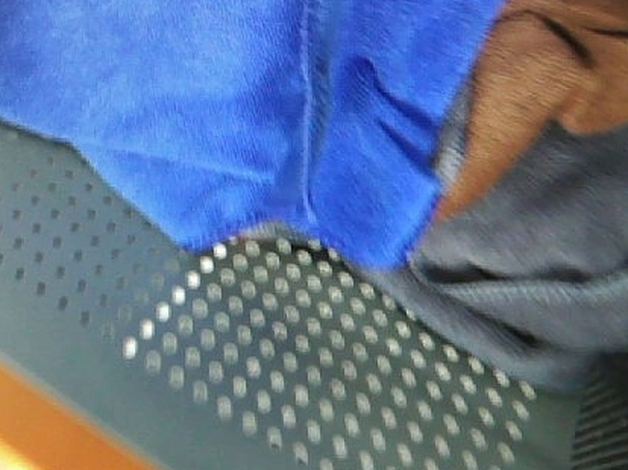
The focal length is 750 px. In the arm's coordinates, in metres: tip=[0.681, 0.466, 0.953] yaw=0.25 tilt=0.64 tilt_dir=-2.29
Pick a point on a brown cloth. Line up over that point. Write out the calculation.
Brown cloth: at (618, 31)
Spot straight below the gripper: (560, 33)
Offset right in the picture: about 0.015 m
Offset up in the picture: about 0.001 m
Picture right, in the arm's axes = (cos(yaw), sin(yaw)) = (cos(0.25), sin(0.25)) = (0.969, 0.247)
Picture up, in the arm's axes = (-sin(yaw), cos(yaw)) = (-0.247, 0.969)
Move = offset right * picture right + offset up * picture up = 0.015 * (0.969, 0.247) + 0.001 * (-0.247, 0.969) = (0.014, 0.005) m
Target = tip + move = (0.681, 0.466) + (0.014, 0.005) = (0.695, 0.471) m
Distance to move = sqrt(0.014^2 + 0.005^2) = 0.015 m
Lined up before the move (within 0.02 m)? 0.015 < 0.02, so yes
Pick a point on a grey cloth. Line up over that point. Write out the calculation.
Grey cloth: at (586, 260)
Spot straight below the gripper: (560, 33)
Offset right in the picture: about 0.030 m
Offset up in the picture: about -0.059 m
Picture right, in the arm's axes = (cos(yaw), sin(yaw)) = (cos(0.25), sin(0.25)) = (0.969, 0.247)
Picture up, in the arm's axes = (-sin(yaw), cos(yaw)) = (-0.247, 0.969)
Move = offset right * picture right + offset up * picture up = 0.030 * (0.969, 0.247) + (-0.059) * (-0.247, 0.969) = (0.044, -0.050) m
Target = tip + move = (0.681, 0.466) + (0.044, -0.050) = (0.725, 0.416) m
Distance to move = sqrt(0.044^2 + (-0.050)^2) = 0.067 m
Lined up before the move (within 0.02 m)? 0.067 >= 0.02, so no
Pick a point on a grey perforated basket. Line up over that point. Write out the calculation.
Grey perforated basket: at (314, 364)
Spot straight below the gripper: (560, 33)
Offset right in the picture: about -0.044 m
Offset up in the picture: about -0.122 m
Picture right, in the arm's axes = (cos(yaw), sin(yaw)) = (cos(0.25), sin(0.25)) = (0.969, 0.247)
Picture up, in the arm's axes = (-sin(yaw), cos(yaw)) = (-0.247, 0.969)
Move = offset right * picture right + offset up * picture up = -0.044 * (0.969, 0.247) + (-0.122) * (-0.247, 0.969) = (-0.013, -0.129) m
Target = tip + move = (0.681, 0.466) + (-0.013, -0.129) = (0.668, 0.337) m
Distance to move = sqrt((-0.013)^2 + (-0.129)^2) = 0.130 m
Lined up before the move (within 0.02 m)? 0.130 >= 0.02, so no
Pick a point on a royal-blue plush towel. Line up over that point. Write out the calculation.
Royal-blue plush towel: at (208, 31)
Spot straight below the gripper: (560, 33)
Offset right in the picture: about -0.112 m
Offset up in the picture: about -0.018 m
Picture right, in the arm's axes = (cos(yaw), sin(yaw)) = (cos(0.25), sin(0.25)) = (0.969, 0.247)
Picture up, in the arm's axes = (-sin(yaw), cos(yaw)) = (-0.247, 0.969)
Move = offset right * picture right + offset up * picture up = -0.112 * (0.969, 0.247) + (-0.018) * (-0.247, 0.969) = (-0.104, -0.045) m
Target = tip + move = (0.681, 0.466) + (-0.104, -0.045) = (0.577, 0.421) m
Distance to move = sqrt((-0.104)^2 + (-0.045)^2) = 0.113 m
Lined up before the move (within 0.02 m)? 0.113 >= 0.02, so no
